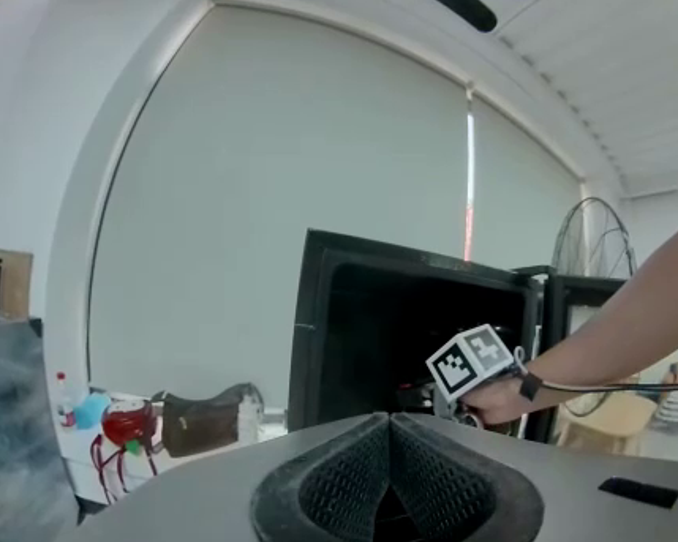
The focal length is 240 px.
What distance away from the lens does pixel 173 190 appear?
0.88 metres

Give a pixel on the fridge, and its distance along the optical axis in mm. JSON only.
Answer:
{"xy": [391, 331], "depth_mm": 566}

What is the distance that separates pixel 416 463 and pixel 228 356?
0.97 meters

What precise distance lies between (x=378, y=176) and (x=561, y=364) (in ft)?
3.51

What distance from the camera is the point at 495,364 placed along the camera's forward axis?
0.23 metres

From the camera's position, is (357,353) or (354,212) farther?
(354,212)

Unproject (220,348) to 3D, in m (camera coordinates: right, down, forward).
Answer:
(-0.469, 0.290, 0.879)

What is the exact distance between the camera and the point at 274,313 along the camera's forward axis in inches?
37.10

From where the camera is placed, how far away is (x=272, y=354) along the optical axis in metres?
0.93

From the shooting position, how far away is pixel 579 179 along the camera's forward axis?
1.75m

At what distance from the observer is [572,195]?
166.5 cm

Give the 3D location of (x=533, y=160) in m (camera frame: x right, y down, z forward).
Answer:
(1.523, -0.956, 1.483)

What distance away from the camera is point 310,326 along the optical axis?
0.26 m

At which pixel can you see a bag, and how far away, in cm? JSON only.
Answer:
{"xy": [203, 417], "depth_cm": 71.3}

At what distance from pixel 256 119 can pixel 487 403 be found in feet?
4.11

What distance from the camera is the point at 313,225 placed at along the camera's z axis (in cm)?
101.0

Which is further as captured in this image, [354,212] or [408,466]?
[354,212]

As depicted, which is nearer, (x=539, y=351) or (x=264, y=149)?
(x=539, y=351)

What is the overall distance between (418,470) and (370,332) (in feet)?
1.61
